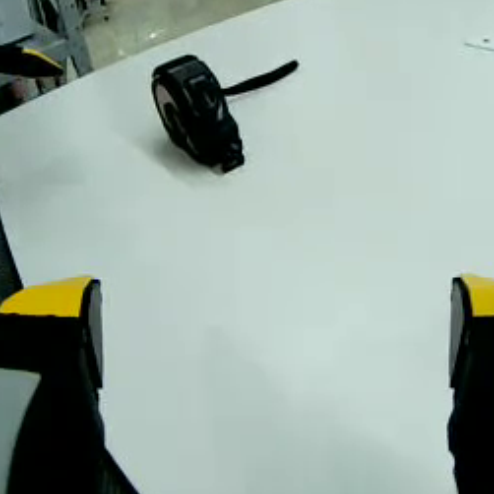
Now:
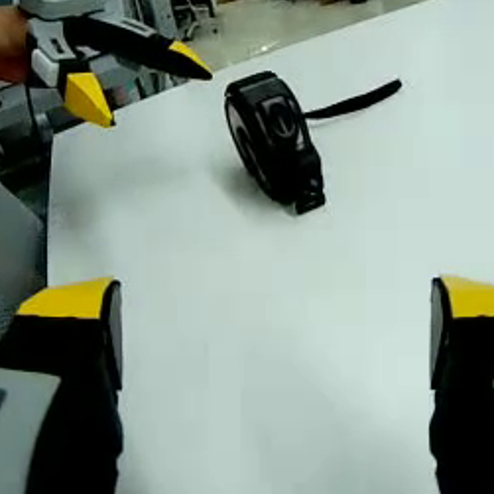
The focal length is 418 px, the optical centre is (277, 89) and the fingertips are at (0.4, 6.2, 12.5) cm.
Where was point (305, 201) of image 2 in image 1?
[228, 162]
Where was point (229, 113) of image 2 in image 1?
[157, 91]
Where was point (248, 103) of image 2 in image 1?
[177, 81]
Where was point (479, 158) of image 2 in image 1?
[371, 123]
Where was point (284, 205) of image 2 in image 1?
[210, 167]
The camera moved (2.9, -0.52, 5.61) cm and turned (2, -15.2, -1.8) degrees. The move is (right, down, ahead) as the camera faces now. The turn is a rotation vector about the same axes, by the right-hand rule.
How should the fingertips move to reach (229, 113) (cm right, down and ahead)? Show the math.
Match in image 1: (157, 91)
Lens distortion: too large to triangulate
Estimated depth ≈ 33.5 cm
Right of the camera = (x − centre x) × depth / focal length = (229 − 277) × 33.5 / 418 = -3.8 cm
Down from the camera = (y − centre y) × depth / focal length = (113 − 89) × 33.5 / 418 = 1.9 cm
Offset = (right, down, depth) − fingertips = (-3.8, 1.9, 33.5) − (0.4, 6.2, 12.5) = (-4.2, -4.3, 21.0) cm
Is that point where the fingertips would close? no
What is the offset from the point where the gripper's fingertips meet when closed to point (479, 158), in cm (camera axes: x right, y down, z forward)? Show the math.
Match in image 1: (371, 123)
Lens distortion: too large to triangulate
Estimated depth ≈ 29.5 cm
Right of the camera ≈ 15.7 cm
Down from the camera ≈ 5.4 cm
Offset = (right, down, depth) − fingertips = (15.7, 5.4, 29.5) − (0.4, 6.2, 12.5) = (15.3, -0.8, 17.0) cm
Is that point where the fingertips would close? no
